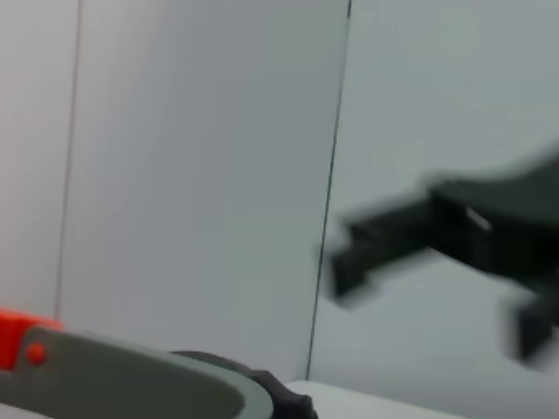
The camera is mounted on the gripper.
Find the distance between the spot at (x=245, y=353) and the camera.
=> 90.0 cm
Quick one: depth of the spot at (x=355, y=107)?
=> 97.6 cm
Who's farther from the camera here, the spot at (x=487, y=303) or the spot at (x=113, y=142)?
=> the spot at (x=487, y=303)
Now find how far the spot at (x=255, y=55) is from the spot at (x=113, y=142).
=> 19.2 cm
Estimate how far from the lens the spot at (x=236, y=223) is.
=> 84.5 cm
I want to know how far the spot at (x=255, y=55) is from the camera.
=> 82.3 cm
Guess how far the spot at (x=496, y=385) is from the lens.
=> 95.5 cm
